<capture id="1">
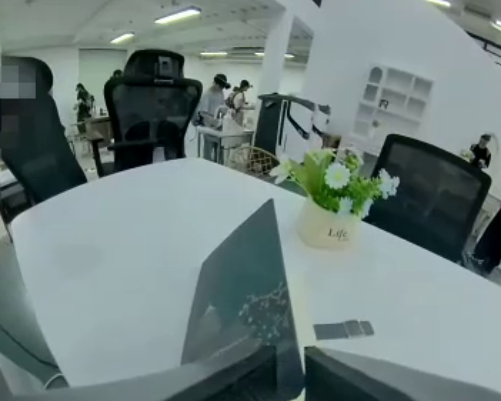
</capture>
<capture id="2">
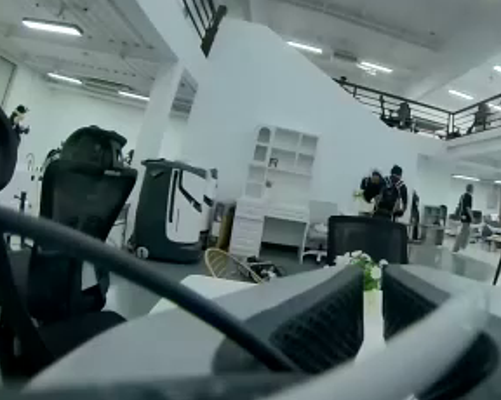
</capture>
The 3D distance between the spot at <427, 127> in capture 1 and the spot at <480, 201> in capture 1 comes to 2.73 m.
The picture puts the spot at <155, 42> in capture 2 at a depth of 2.94 m.
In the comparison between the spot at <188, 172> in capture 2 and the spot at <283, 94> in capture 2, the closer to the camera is the spot at <188, 172> in capture 2.
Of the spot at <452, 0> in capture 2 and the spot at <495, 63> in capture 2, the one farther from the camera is the spot at <495, 63> in capture 2.
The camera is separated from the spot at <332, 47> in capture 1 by 3.11 m.
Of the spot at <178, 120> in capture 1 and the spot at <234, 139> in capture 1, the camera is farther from the spot at <234, 139> in capture 1.
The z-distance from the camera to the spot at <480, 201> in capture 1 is 0.55 m.
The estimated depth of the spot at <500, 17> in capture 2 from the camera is 2.87 m.
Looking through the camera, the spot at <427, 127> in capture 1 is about 2.45 m away.
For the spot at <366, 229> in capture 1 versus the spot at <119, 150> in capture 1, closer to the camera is the spot at <366, 229> in capture 1.
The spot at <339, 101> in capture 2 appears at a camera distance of 3.95 m.
